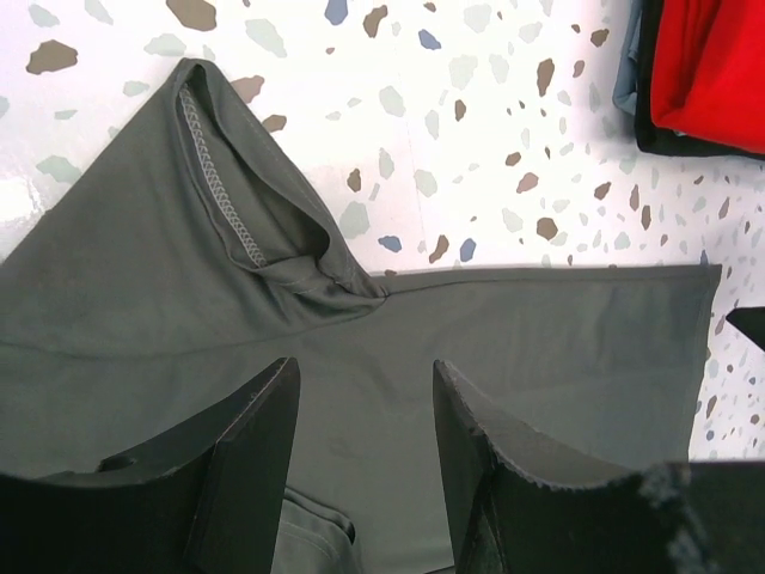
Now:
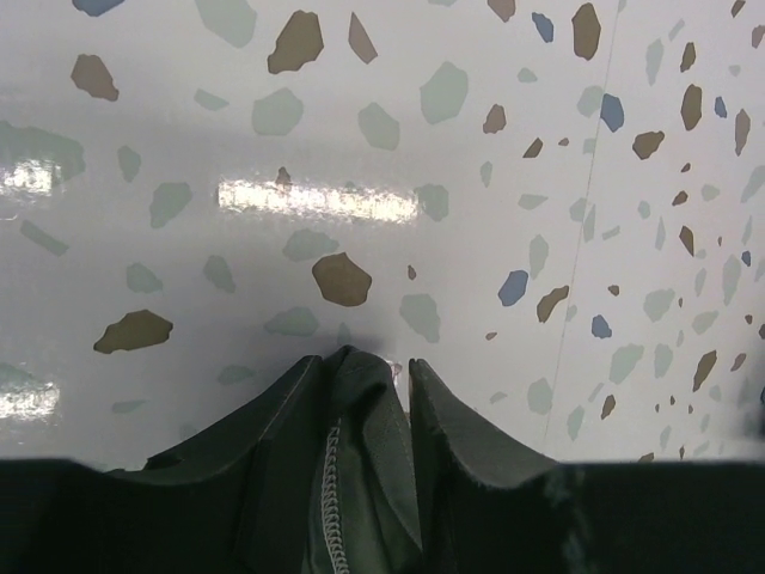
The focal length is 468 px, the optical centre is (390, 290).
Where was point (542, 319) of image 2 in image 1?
[371, 35]
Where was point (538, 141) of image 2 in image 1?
out of view
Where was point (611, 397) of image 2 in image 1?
[459, 101]
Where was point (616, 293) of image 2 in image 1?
[432, 9]
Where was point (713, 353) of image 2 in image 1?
[548, 60]
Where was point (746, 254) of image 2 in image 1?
out of view
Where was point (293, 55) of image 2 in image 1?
out of view
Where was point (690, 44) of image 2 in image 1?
out of view
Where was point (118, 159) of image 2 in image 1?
out of view
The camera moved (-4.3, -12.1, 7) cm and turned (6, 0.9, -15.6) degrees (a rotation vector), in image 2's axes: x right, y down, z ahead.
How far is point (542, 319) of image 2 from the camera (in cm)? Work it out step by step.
In image 1: (371, 35)
Lens distortion: small
Corrected for the turn = (371, 35) rotated by (-6, -0.9, 15.6) degrees = (424, 98)
Shift in y = 98 − 319 = -221 px
Pixels from centre = 98 − 290 = -192 px
Depth = (focal length × move down − pixels from centre × move ahead) / shift = (468 × (-12.1) − (-192) × 7) / (-221) = (-5662.8 − (-1344)) / (-221) = -4318.8 / (-221) = 19.5 cm
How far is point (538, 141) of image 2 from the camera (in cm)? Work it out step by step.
In image 1: out of view, so can't triangulate
Depth ≈ 17.3 cm
